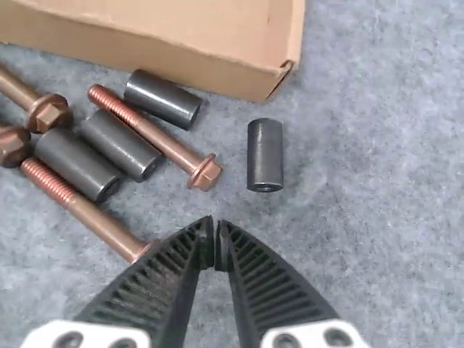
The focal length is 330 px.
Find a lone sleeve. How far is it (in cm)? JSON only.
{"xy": [264, 154], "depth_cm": 16.1}
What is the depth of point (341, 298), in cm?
16.2
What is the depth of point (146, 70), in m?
0.16
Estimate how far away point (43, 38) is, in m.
0.15
